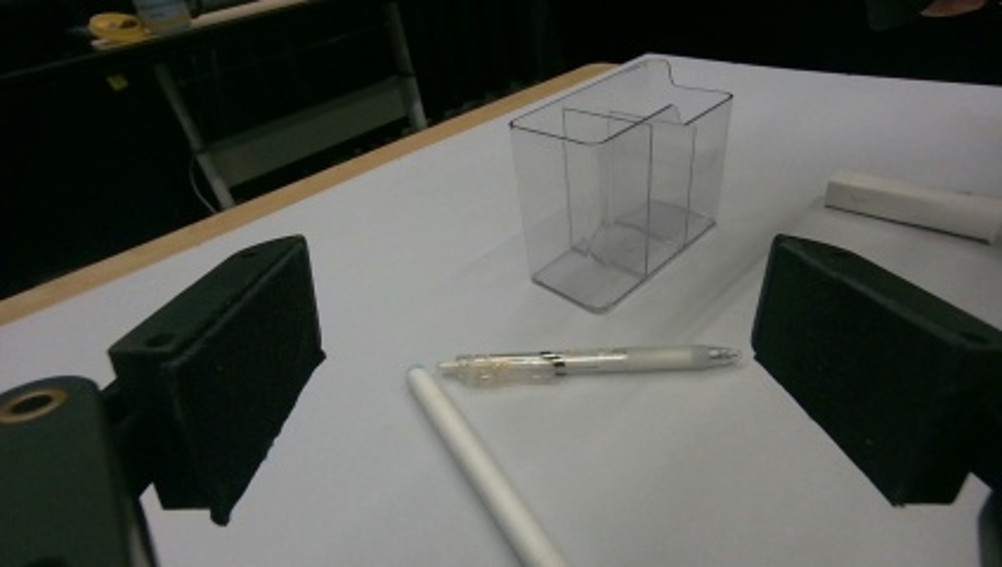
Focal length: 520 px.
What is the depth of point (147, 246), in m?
0.49
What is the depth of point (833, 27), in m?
0.82
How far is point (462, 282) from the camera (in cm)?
33.9
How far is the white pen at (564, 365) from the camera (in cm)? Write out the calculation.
Physical size ≈ 15.0 cm
Opposite edges: (440, 372), (738, 357)
Size in pixels = √((738 - 440)² + (372 - 357)²) = 298 px
Depth = focal length × physical size / size in pixels = 520 × 15.0 / 298 = 26.2 cm
